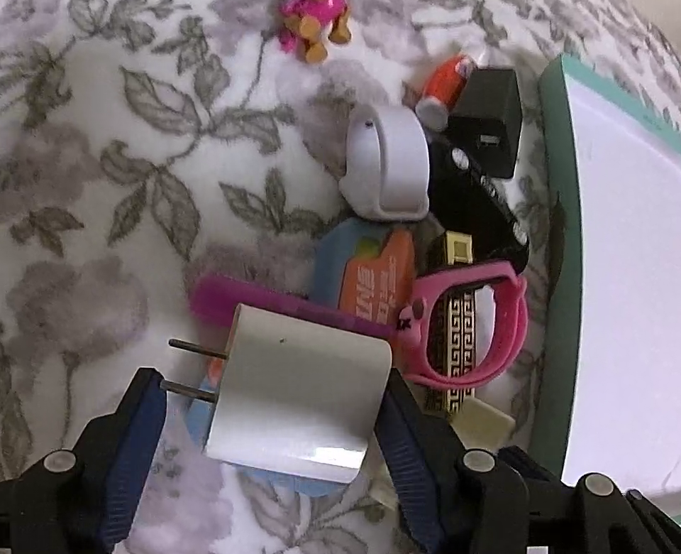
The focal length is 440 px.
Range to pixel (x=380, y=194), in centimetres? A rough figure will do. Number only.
17

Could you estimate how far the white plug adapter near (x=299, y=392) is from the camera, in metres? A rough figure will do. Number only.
0.11

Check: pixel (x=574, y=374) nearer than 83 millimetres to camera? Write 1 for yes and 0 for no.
0

